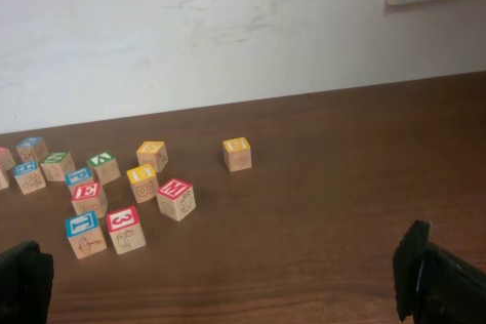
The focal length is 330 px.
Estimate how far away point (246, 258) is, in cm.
30.6
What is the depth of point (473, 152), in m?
0.406
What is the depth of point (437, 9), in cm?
55.4
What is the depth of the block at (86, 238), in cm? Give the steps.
Physical span: about 4.0 cm
Edge pixels: (78, 215), (91, 253)
Apparent span = sqrt((91 - 78)^2 + (253 - 215)^2) = 40 px
Distance = focal length * physical span / apparent span = 330 * 4.0 / 40 = 33.0 cm
